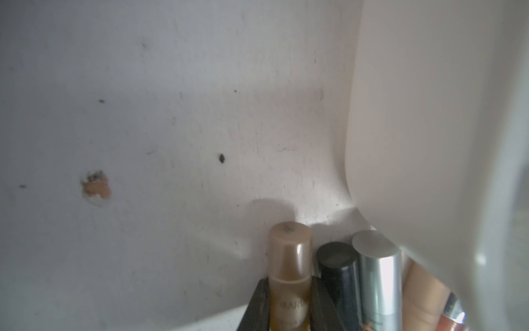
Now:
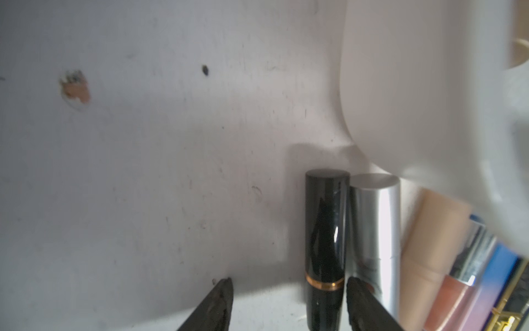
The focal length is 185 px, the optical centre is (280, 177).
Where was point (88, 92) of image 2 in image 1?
[108, 188]
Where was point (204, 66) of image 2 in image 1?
[220, 154]
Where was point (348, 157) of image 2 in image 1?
[351, 218]
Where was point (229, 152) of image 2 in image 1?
[244, 226]
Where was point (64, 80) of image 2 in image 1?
[85, 180]
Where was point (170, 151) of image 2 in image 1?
[187, 231]
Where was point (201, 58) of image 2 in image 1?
[217, 147]
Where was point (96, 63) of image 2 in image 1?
[116, 160]
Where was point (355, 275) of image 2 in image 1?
[361, 324]
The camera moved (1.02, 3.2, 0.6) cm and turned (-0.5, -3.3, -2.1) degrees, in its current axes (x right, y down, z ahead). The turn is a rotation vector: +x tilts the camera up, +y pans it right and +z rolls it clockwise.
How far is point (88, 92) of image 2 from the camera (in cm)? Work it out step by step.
In image 1: (108, 188)
Lens distortion: small
Corrected for the turn = (108, 188) rotated by (0.5, 3.3, 2.1) degrees = (127, 180)
Disparity in y = 180 - 92 = 88 px
Pixels from centre = 180 - 177 = 3 px
Depth = (focal length * move down - pixels from centre * move ahead) / disparity = (185 * 3.2 - 3 * 0.6) / 88 = (592 - 1.8) / 88 = 590.2 / 88 = 6.7 cm
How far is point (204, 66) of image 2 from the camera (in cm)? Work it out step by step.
In image 1: (220, 154)
Lens distortion: small, but non-square pixels can throw off triangulation
Depth ~ 7.7 cm
